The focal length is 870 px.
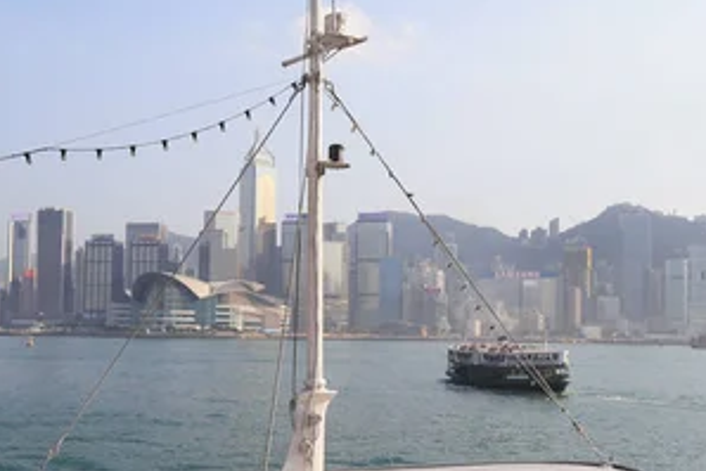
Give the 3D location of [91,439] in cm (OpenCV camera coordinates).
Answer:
(-1290, 1007, 4182)

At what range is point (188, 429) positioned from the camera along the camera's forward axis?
4723 centimetres

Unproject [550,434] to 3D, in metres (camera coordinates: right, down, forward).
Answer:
(11.64, 11.81, 51.04)

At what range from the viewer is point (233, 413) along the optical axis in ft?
184

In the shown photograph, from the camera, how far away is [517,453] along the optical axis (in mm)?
42678

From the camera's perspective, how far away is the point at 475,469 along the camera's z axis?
14.3 metres

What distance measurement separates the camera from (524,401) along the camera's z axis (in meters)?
71.1

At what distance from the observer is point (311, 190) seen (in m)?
11.8

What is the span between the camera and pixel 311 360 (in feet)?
37.7

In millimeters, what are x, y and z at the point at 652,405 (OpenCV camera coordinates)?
(23187, 13344, 67553)

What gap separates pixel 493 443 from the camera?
152 feet

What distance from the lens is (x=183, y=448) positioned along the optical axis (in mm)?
40697
